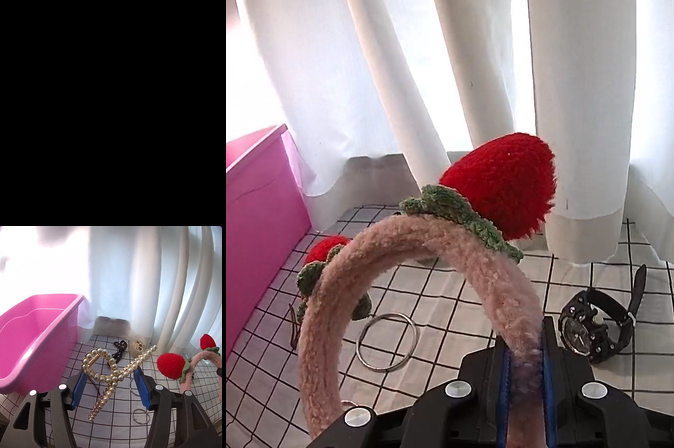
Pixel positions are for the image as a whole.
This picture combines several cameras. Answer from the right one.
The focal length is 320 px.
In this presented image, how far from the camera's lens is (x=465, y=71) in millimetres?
261

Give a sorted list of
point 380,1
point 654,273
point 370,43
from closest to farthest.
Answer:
1. point 380,1
2. point 370,43
3. point 654,273

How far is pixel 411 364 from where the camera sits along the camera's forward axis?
295mm

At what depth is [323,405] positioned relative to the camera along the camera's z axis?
0.11 m

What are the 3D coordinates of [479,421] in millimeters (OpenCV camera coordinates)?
(5, 46, 65)

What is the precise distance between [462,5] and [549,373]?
0.27 metres

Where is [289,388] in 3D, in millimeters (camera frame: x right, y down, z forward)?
(-194, 175, 298)

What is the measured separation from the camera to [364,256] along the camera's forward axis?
0.402 ft

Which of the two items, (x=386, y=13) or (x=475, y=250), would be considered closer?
(x=475, y=250)

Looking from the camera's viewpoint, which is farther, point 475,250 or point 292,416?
point 292,416

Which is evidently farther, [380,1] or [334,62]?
[334,62]

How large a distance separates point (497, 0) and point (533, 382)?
310mm

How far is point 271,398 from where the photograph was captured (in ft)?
0.96

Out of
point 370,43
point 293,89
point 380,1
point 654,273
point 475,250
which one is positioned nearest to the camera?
point 475,250

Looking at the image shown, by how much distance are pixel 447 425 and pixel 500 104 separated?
27.5cm

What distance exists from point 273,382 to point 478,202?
1.133 ft

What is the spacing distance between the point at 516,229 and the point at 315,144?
40.3 centimetres

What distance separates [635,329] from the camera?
26.3 centimetres

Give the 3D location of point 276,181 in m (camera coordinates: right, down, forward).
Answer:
(-0.270, -0.068, 0.440)

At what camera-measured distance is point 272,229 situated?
0.44m

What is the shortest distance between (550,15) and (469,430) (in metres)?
0.26

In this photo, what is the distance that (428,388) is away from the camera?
0.27 meters

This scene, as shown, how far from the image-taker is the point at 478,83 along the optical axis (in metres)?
0.27
